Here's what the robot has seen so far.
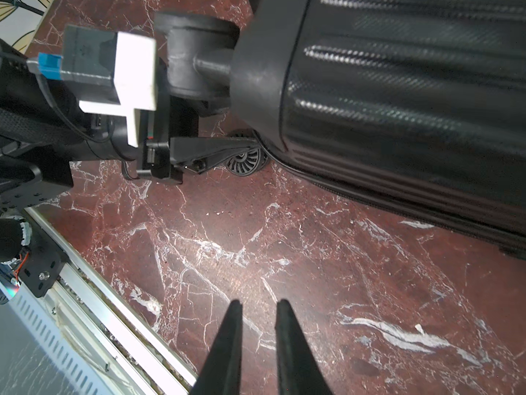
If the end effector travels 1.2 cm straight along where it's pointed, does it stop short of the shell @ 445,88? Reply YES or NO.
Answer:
YES
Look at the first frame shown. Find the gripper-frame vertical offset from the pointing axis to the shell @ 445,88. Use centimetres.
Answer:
up: 7.4 cm
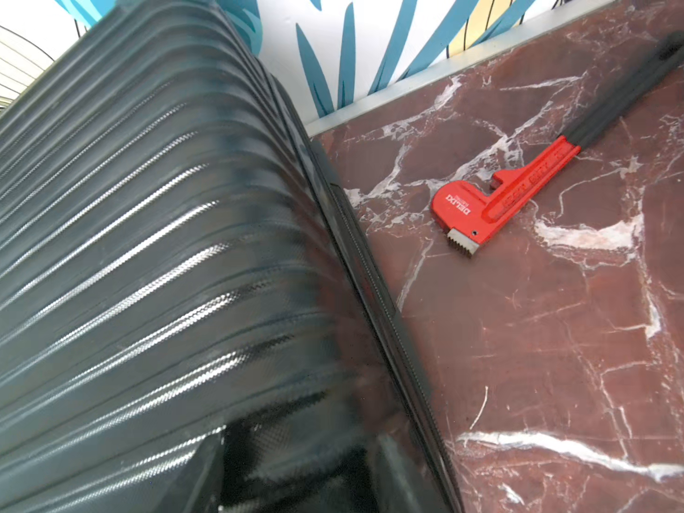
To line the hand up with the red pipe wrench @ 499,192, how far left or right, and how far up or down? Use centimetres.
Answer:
right: 16.8 cm, up: 2.8 cm
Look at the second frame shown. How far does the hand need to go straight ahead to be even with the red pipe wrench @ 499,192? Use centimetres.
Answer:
approx. 20.2 cm
